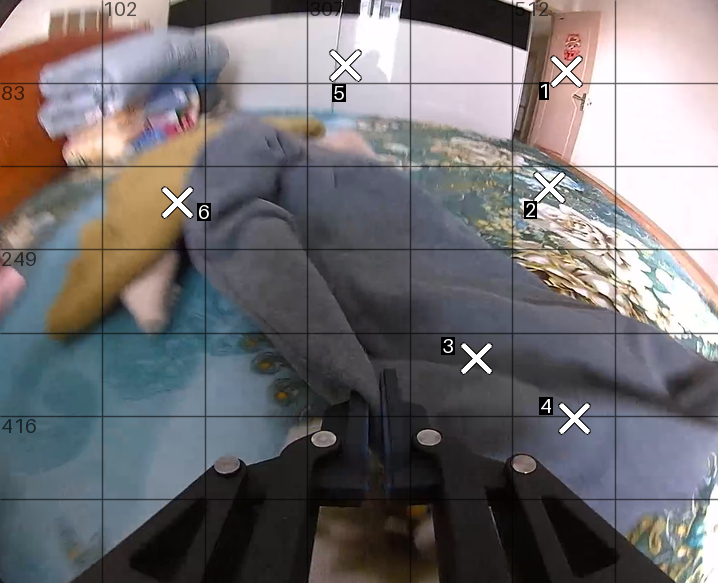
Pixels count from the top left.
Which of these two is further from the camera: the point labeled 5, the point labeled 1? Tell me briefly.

Looks like the point labeled 1.

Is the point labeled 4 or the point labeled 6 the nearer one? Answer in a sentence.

The point labeled 4 is closer to the camera.

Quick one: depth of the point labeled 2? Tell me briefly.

60.8 centimeters, roughly.

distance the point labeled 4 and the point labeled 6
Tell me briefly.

~34.5 centimeters

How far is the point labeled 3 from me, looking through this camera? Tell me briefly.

About 15.4 centimeters.

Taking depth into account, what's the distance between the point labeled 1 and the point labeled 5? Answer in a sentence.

I get 237.7 centimeters.

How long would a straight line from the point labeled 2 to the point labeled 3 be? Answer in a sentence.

It comes to 66.5 centimeters.

